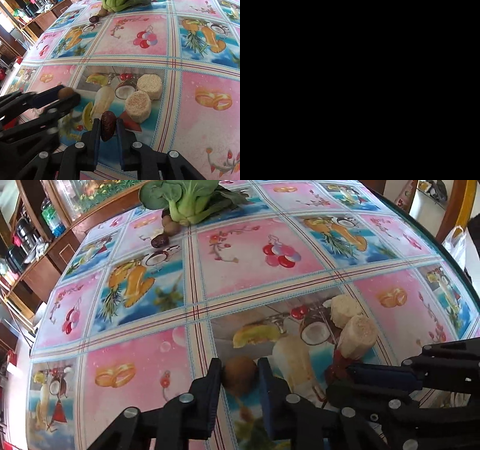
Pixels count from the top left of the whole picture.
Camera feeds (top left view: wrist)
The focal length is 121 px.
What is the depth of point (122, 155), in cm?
6.9
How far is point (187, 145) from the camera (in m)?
0.086
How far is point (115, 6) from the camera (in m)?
0.233
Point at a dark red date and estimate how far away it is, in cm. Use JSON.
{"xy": [107, 127], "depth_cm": 11.1}
